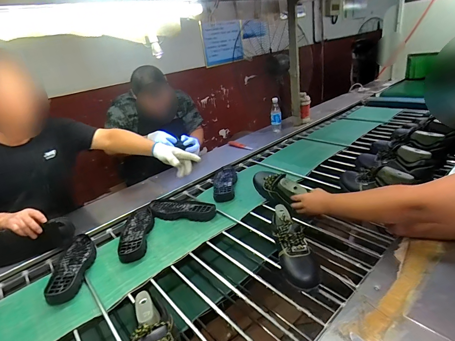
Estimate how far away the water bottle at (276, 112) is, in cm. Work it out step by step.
Edges: (275, 97), (276, 132)
Physical size ≈ 21.9 cm
Size in the image = √((276 − 275)² + (132 − 97)²) = 35 px
Focal length ≈ 280 px
Distance from the camera = focal length × physical size / size in the image = 280 × 21.9 / 35 = 175.2 cm
